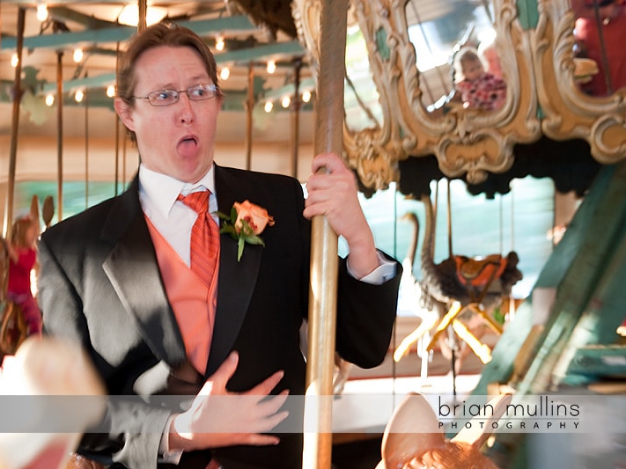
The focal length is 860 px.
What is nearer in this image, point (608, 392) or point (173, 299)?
point (173, 299)

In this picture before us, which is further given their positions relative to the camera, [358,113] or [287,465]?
[358,113]

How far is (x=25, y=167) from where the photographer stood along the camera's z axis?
2.64 m

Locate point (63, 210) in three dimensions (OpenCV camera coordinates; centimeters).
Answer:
(-78, -7, 269)

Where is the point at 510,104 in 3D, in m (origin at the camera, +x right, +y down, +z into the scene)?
(0.63, -0.42, 2.77)

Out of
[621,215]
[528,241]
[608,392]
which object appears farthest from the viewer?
[528,241]

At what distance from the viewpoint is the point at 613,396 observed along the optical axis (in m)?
2.11

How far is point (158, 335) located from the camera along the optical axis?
3.71 feet

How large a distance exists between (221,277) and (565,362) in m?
1.90

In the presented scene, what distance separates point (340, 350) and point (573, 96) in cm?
173

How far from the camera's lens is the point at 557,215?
367cm

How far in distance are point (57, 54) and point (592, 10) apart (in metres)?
1.72

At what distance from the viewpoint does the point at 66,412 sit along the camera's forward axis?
2.54ft

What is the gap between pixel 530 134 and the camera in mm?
2744

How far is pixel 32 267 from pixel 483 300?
73.8 inches

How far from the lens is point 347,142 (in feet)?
10.6

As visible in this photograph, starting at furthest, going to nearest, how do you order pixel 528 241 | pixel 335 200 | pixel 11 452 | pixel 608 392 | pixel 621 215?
pixel 528 241, pixel 621 215, pixel 608 392, pixel 335 200, pixel 11 452

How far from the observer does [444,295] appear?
3.78 metres

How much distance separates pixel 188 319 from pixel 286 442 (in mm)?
228

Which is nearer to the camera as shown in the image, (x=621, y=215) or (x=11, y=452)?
(x=11, y=452)

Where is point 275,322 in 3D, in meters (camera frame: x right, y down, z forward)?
(-0.05, 0.12, 1.22)

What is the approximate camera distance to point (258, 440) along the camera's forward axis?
3.71 feet

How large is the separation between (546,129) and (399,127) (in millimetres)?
517
